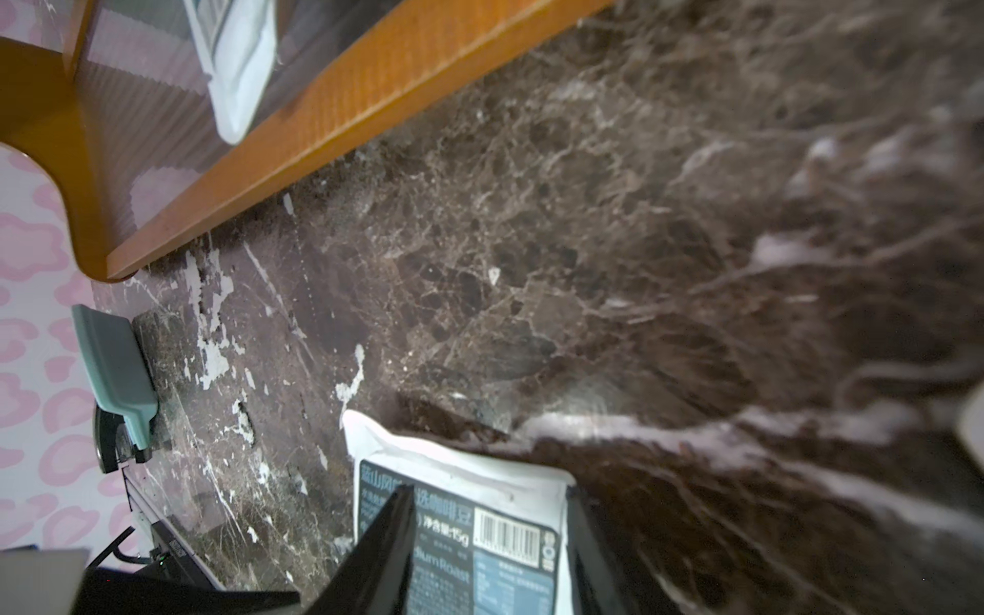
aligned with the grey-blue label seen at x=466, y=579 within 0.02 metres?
nope
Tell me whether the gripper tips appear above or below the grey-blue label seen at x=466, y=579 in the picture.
above
